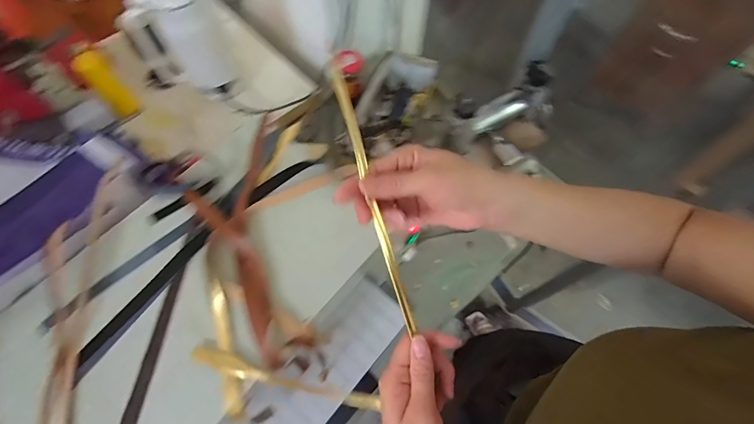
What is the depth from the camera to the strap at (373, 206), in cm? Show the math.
Edge pixels: (333, 59), (412, 336)
Actual size across the view ~ 24.2 cm
Size in pixels = sqrt((412 - 333)**2 + (336 - 59)**2) = 288 px
Focal length ~ 370 px
Depth = focal length * actual size / size in pixels = 370 * 24.2 / 288 = 31.1 cm
